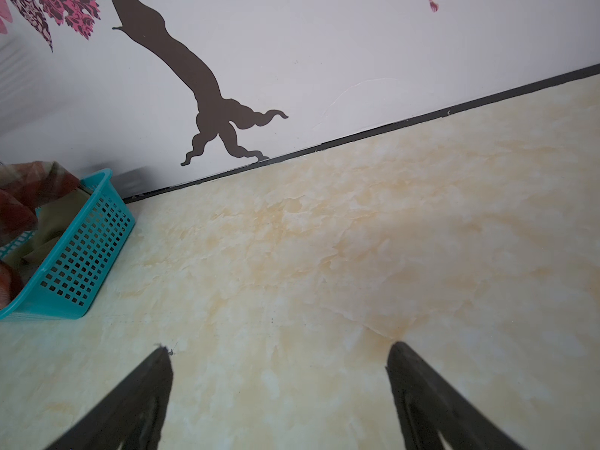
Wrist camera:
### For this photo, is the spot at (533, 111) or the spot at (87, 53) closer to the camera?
the spot at (533, 111)

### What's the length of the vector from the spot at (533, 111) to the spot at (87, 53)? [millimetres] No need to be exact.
632 millimeters

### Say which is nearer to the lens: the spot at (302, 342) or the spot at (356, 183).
the spot at (302, 342)

